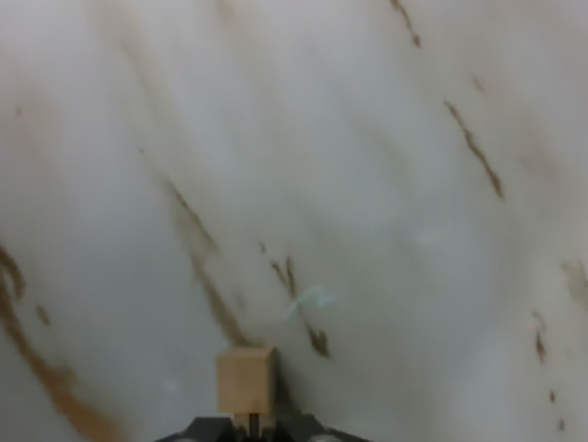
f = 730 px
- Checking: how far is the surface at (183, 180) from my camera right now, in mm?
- 277 mm
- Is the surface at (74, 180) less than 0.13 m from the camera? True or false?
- false
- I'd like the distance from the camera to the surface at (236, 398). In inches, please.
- 10.1 in
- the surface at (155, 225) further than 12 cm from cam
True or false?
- true
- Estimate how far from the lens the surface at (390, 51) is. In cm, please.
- 26.5 cm
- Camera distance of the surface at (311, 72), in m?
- 0.269 m
